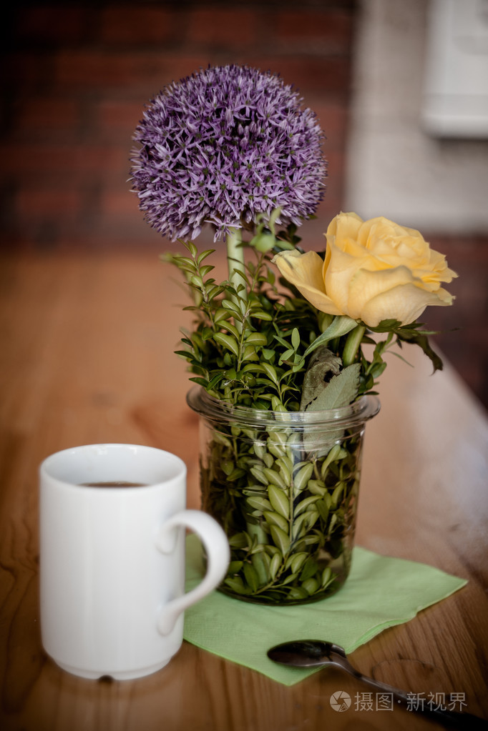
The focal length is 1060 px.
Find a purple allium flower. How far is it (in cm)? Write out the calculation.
Pixel: (226, 153)
Endpoints: (131, 171), (323, 137)
Apparent size = √((323 − 131)² + (171 − 137)²) = 195 px
Real size ≈ 9.4 cm
Depth = focal length × real size / apparent size = 1060 × 9.4 / 195 = 51.1 cm
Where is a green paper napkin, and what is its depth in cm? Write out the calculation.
Pixel: (315, 621)
Endpoints: (184, 634), (464, 583)
Apparent size = √((464 − 184)² + (634 − 583)²) = 285 px
Real size ≈ 14.7 cm
Depth = focal length × real size / apparent size = 1060 × 14.7 / 285 = 54.7 cm
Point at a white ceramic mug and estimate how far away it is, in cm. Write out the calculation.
Pixel: (117, 559)
Endpoints: (115, 677), (122, 444)
Apparent size = √((122 − 115)² + (677 − 444)²) = 233 px
Real size ≈ 10.4 cm
Depth = focal length × real size / apparent size = 1060 × 10.4 / 233 = 47.3 cm
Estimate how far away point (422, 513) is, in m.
0.67
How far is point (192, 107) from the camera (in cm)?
50.7
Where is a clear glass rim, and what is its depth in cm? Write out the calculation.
Pixel: (283, 418)
Endpoints: (188, 405), (376, 415)
Apparent size = √((376 − 188)² + (415 − 405)²) = 188 px
Real size ≈ 9.5 cm
Depth = focal length × real size / apparent size = 1060 × 9.5 / 188 = 53.6 cm
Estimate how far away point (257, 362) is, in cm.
52.9
